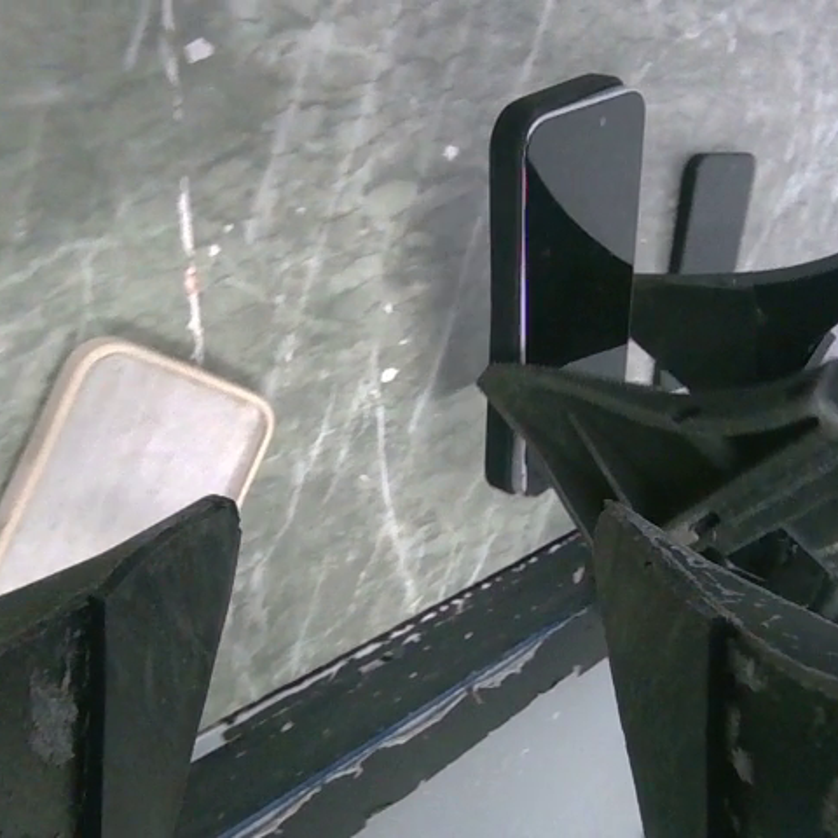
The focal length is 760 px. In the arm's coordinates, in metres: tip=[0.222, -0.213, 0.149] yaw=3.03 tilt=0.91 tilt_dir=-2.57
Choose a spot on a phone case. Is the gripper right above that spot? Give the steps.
Phone case: at (550, 100)
Where the gripper would land: (124, 369)
Error right in the image ≈ 0.111 m
Error up in the image ≈ 0.081 m
Image right, in the arm's axes = (cos(yaw), sin(yaw)) = (cos(3.03), sin(3.03)) = (-0.994, 0.111)
Image up, in the arm's axes = (-sin(yaw), cos(yaw)) = (-0.111, -0.994)
Move = error right * image right + error up * image up = 0.111 * (-0.994, 0.111) + 0.081 * (-0.111, -0.994) = (-0.119, -0.068) m
New position = tip + move = (0.222, -0.213) + (-0.119, -0.068) = (0.103, -0.281) m
Distance to move = sqrt((-0.119)^2 + (-0.068)^2) = 0.137 m
Lined up (within 0.02 m)? 0.137 >= 0.02, so no
